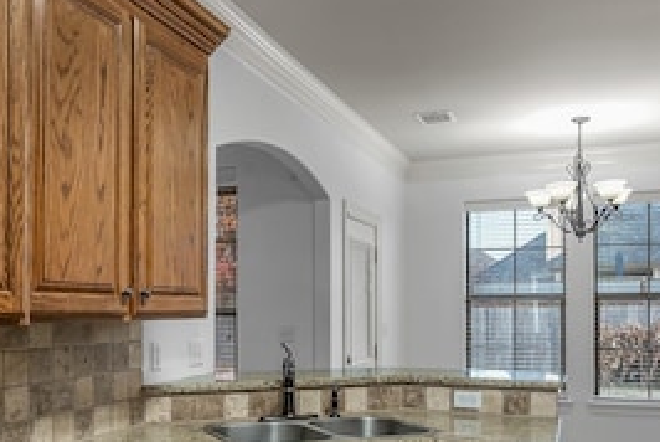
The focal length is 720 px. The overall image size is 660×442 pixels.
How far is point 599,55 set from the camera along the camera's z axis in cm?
429

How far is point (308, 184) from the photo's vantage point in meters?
4.93

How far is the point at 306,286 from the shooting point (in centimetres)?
507

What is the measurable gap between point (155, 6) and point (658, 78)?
11.4ft

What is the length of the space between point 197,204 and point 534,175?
15.5 feet

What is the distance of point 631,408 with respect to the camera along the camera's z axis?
6.17 metres

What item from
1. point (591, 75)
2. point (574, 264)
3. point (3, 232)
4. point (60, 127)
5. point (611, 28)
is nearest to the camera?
point (3, 232)

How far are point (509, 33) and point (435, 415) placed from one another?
2023 millimetres

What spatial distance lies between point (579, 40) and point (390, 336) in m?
3.19

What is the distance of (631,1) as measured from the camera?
359 cm

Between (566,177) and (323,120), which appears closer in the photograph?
(323,120)

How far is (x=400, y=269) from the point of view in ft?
22.6

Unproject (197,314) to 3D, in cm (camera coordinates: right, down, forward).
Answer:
(-49, 34, 254)

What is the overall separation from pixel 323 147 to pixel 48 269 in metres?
3.31

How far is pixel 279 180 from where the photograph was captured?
5181 mm

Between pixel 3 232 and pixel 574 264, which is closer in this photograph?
pixel 3 232

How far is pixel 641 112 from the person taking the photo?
18.1 ft

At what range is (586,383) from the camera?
632cm

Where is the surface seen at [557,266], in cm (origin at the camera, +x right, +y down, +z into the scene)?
(198, 45, 661)

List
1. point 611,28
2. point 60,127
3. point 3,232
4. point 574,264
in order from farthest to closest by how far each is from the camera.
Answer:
point 574,264, point 611,28, point 60,127, point 3,232

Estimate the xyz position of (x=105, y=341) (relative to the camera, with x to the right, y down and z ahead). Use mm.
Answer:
(-820, 440, 2508)

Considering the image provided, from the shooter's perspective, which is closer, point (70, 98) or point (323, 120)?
point (70, 98)

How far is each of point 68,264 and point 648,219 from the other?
5.70 m
